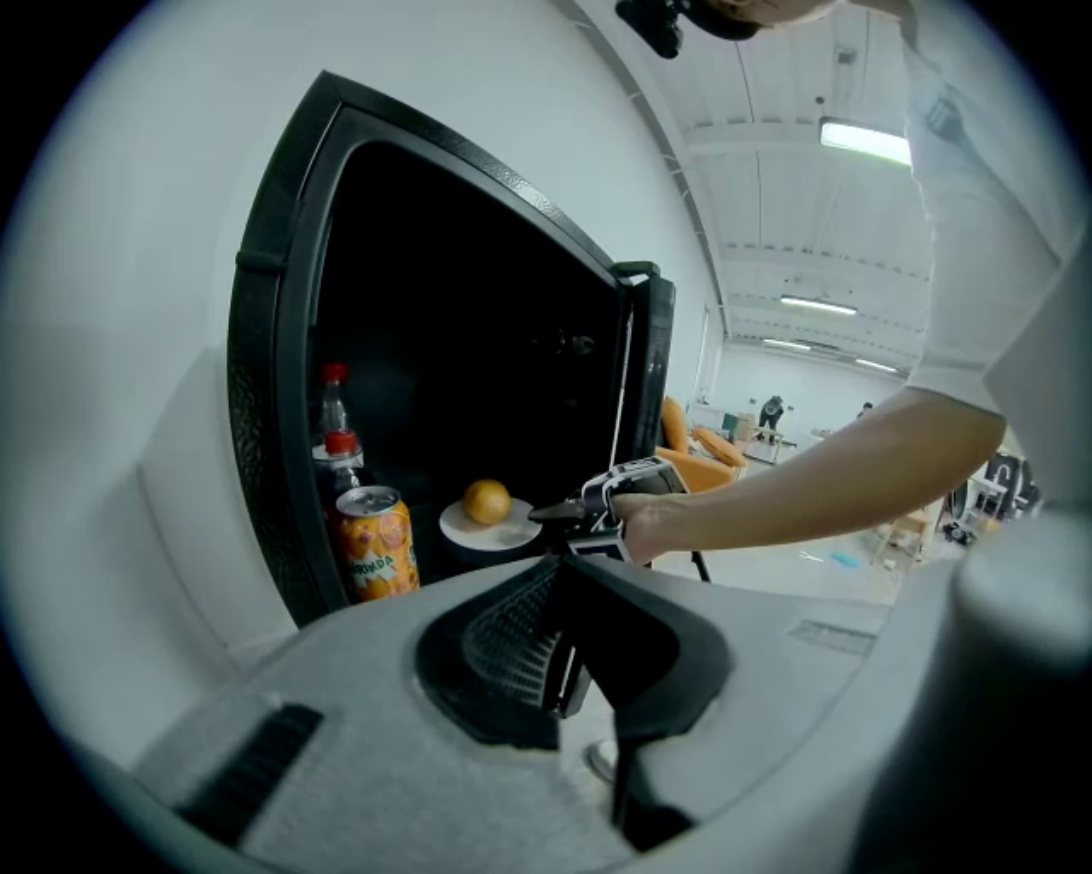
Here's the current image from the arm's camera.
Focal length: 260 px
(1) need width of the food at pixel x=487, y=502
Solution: 7.0 centimeters.
